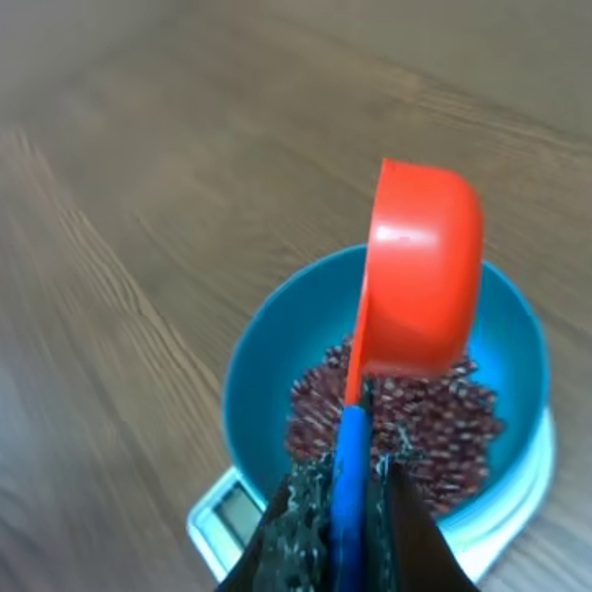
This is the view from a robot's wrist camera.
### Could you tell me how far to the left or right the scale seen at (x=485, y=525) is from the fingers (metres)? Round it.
Right: 0.06 metres.

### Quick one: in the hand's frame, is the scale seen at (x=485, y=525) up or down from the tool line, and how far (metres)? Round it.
Down: 0.15 metres.

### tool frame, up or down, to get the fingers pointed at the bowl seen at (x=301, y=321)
Down.

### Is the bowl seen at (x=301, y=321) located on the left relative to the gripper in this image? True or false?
True.

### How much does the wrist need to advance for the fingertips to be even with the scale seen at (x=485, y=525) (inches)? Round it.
Approx. 5 inches.

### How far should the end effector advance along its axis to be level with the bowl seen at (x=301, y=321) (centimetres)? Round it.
Approx. 23 centimetres.

